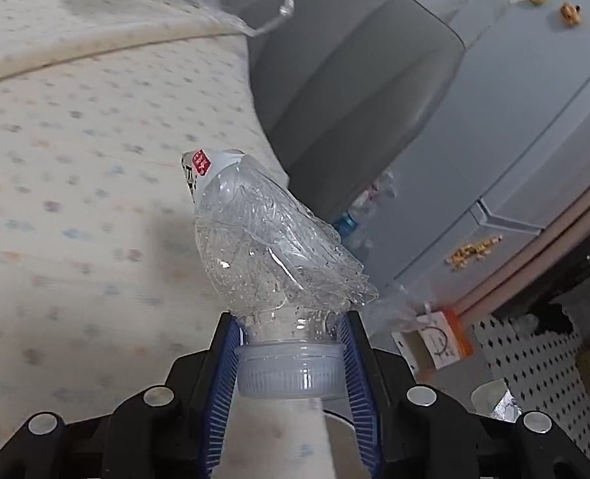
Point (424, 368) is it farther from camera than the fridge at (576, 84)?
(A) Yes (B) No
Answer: (A) Yes
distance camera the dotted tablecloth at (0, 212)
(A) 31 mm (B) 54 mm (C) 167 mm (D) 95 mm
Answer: (C) 167 mm
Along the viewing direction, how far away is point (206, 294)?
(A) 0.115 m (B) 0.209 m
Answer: (B) 0.209 m
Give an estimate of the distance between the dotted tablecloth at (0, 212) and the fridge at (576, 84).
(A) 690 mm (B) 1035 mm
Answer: (B) 1035 mm
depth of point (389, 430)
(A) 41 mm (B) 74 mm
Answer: (B) 74 mm
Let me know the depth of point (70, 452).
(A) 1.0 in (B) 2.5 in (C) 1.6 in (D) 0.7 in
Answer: (B) 2.5 in
